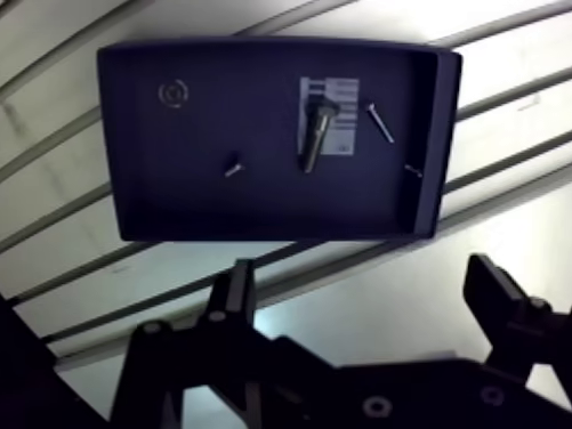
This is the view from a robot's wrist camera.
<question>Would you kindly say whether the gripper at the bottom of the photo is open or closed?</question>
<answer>The gripper is open, with its fingers spread apart.</answer>
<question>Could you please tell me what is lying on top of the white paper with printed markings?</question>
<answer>It is a large metal bolt.</answer>
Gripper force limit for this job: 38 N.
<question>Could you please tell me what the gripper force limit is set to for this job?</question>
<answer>The gripper force limit is set to 38 N.</answer>
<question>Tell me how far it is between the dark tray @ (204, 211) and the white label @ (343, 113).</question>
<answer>4.4 inches</answer>
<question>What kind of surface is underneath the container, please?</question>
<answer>A pale surface with dark parallel grooves.</answer>
